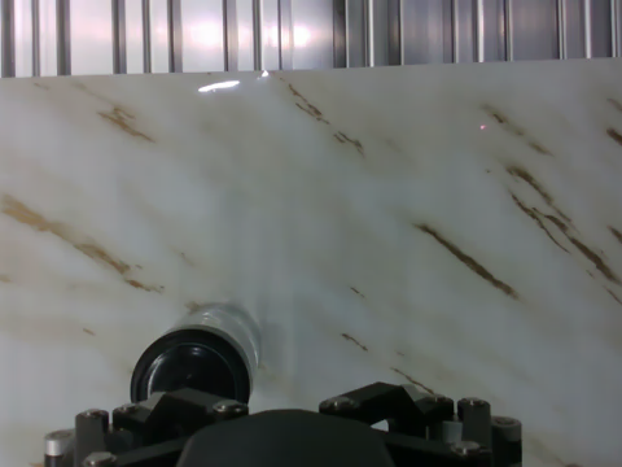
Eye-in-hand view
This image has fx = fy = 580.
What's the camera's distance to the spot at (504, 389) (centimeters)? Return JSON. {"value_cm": 43.4}
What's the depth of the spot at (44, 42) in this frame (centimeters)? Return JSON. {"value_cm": 41.7}
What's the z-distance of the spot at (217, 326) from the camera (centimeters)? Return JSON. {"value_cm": 34.9}
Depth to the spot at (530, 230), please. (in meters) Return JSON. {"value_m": 0.435}
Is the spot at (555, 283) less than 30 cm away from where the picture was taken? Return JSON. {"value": false}
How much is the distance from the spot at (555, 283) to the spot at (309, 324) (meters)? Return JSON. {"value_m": 0.183}
